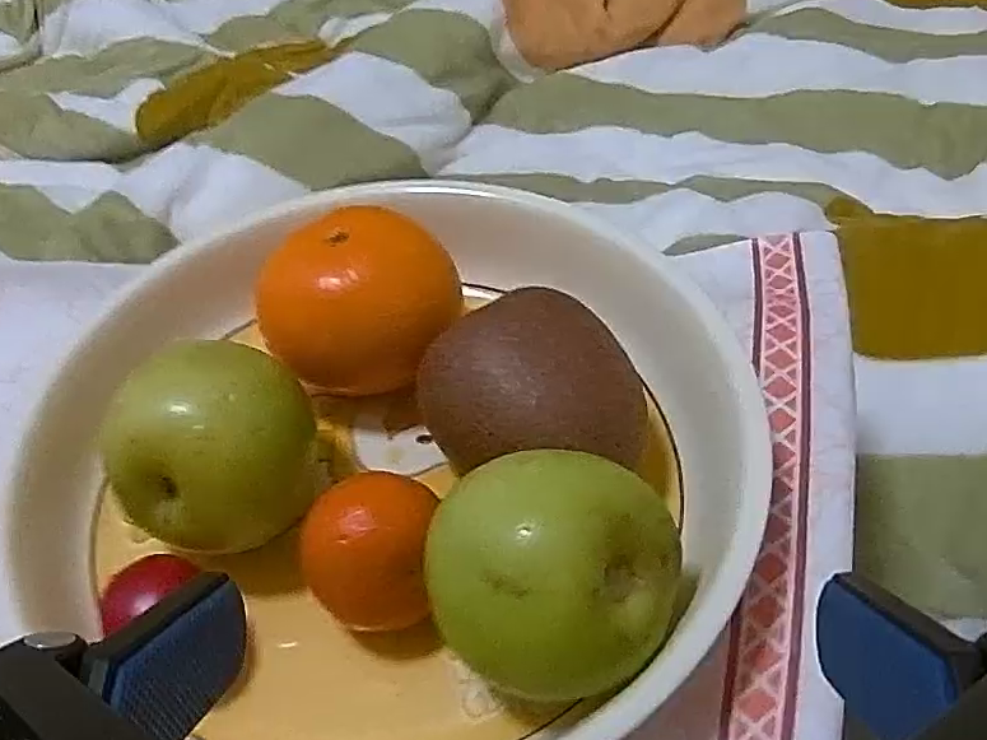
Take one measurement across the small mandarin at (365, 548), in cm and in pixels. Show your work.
True span ≈ 3.8 cm
Edge pixels: (359, 633), (372, 472)
Span in the image = √((372 - 359)² + (633 - 472)²) = 162 px
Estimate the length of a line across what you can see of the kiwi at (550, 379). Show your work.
True span ≈ 5.8 cm
Edge pixels: (416, 381), (639, 378)
Span in the image = √((639 - 416)² + (381 - 378)²) = 223 px
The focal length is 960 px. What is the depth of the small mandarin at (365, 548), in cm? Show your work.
Distance = focal length · true span / span in the image = 960 · 3.8 / 162 = 22.5 cm
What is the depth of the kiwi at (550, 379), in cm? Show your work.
Distance = focal length · true span / span in the image = 960 · 5.8 / 223 = 25.0 cm
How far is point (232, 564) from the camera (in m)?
0.241
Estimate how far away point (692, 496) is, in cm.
23.9
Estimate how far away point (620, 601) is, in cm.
18.4
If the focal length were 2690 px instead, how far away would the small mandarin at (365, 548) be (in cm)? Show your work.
Distance = focal length · true span / span in the image = 2690 · 3.8 / 162 = 63.1 cm
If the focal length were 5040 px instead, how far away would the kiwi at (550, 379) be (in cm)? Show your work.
Distance = focal length · true span / span in the image = 5040 · 5.8 / 223 = 131.1 cm
